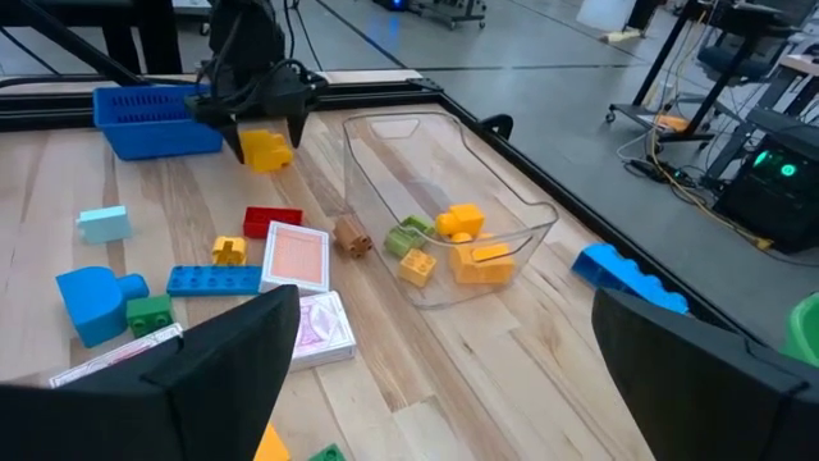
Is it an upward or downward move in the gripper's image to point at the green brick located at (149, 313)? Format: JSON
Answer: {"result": "down"}
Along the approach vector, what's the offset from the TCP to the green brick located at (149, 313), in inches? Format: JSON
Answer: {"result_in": 8.0}
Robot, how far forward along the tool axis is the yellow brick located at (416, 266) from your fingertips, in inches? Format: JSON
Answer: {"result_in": 11.3}
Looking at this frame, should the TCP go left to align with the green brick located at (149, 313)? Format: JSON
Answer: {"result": true}
